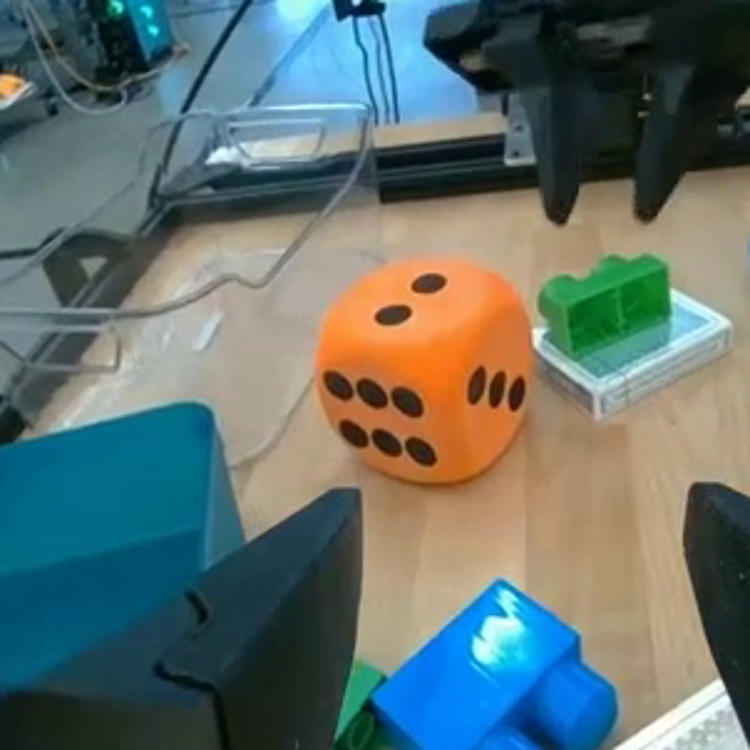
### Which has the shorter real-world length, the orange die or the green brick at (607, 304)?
The green brick.

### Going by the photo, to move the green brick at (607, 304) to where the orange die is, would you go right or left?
Left.

